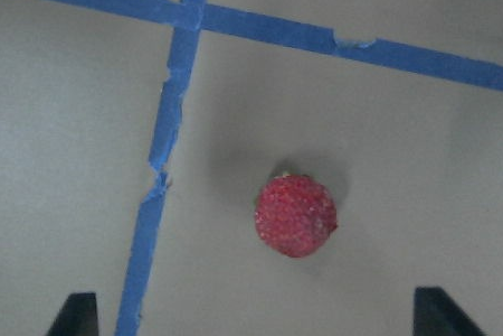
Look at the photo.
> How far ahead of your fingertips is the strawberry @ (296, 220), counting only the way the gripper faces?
approximately 2.3 cm
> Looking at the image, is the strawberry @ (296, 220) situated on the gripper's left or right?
right
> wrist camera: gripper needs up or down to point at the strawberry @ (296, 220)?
up
